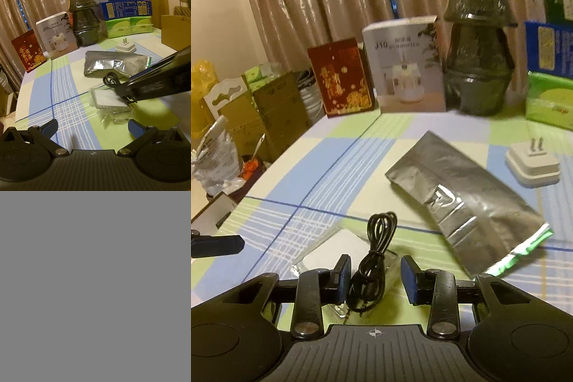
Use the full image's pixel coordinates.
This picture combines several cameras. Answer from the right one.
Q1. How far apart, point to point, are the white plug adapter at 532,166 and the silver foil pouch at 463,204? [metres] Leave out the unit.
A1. 0.115

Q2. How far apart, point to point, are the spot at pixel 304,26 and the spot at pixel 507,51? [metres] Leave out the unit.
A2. 1.384

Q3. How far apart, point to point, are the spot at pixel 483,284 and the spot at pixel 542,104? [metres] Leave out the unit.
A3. 0.384

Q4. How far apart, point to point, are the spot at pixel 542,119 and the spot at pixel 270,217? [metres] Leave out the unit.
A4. 0.462

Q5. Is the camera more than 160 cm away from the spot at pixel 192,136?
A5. no

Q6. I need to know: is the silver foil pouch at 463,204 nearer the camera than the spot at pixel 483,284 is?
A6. no

